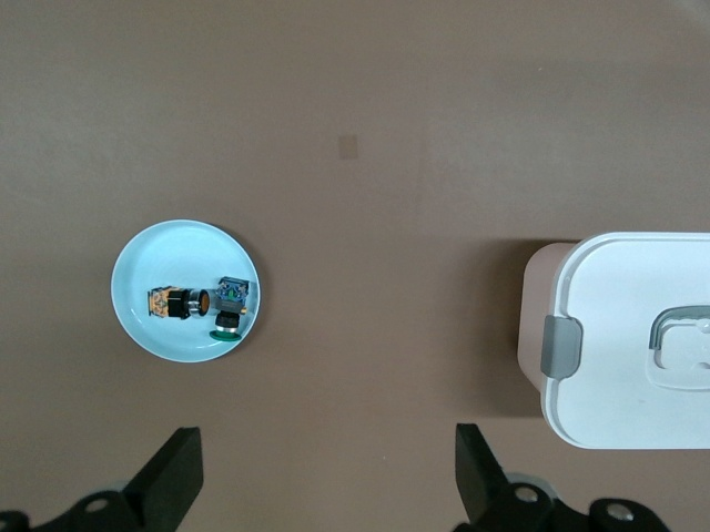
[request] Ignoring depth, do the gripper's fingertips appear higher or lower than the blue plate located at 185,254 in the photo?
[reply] Lower
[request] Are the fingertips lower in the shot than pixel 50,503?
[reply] Nope
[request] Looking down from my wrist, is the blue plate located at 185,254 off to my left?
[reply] Yep
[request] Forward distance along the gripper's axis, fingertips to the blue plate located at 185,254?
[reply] 388 mm
